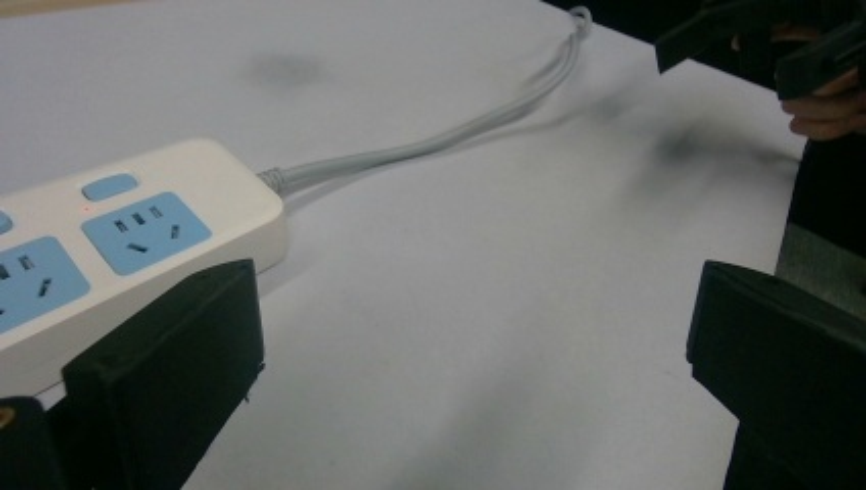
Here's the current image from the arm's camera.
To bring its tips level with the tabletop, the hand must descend 7.9 centimetres.
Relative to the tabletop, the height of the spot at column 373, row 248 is 0.0 centimetres.
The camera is 16.3 centimetres above the tabletop.
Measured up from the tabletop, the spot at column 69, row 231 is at 2.9 centimetres.
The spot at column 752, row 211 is 0.0 centimetres above the tabletop.
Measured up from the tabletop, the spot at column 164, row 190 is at 2.8 centimetres.
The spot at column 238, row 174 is 2.8 centimetres above the tabletop.
